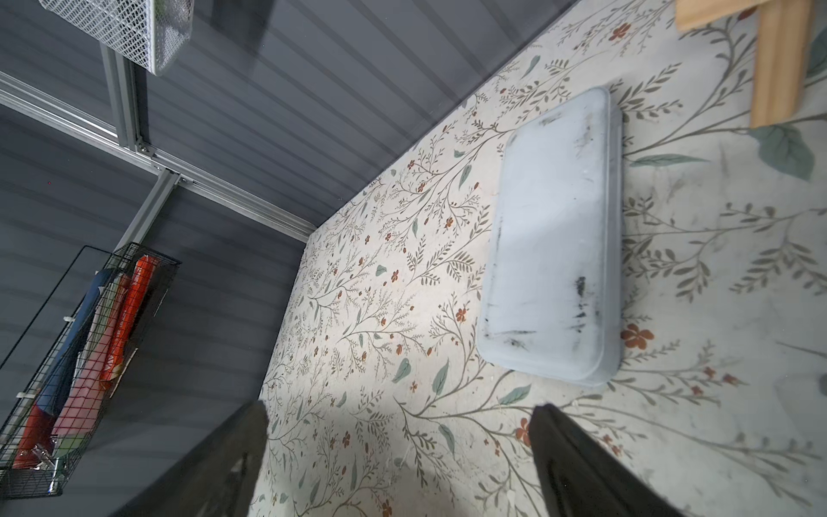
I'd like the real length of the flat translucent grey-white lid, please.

close to 197 mm

